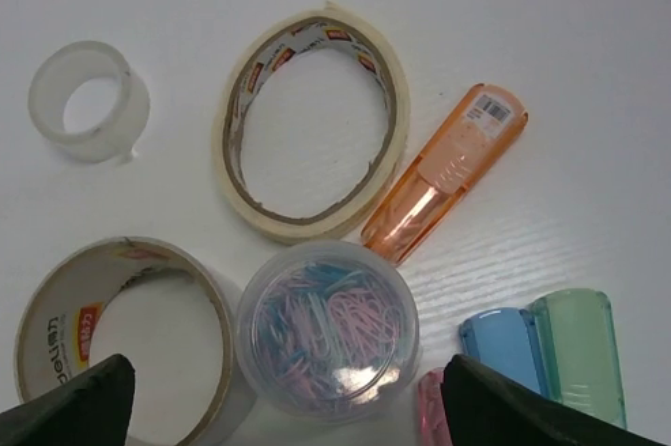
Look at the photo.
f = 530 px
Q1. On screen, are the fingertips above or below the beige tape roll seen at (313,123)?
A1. Below.

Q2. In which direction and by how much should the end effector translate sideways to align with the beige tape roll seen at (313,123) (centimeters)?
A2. 1.2 cm to the right.

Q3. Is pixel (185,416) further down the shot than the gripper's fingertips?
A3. Yes.

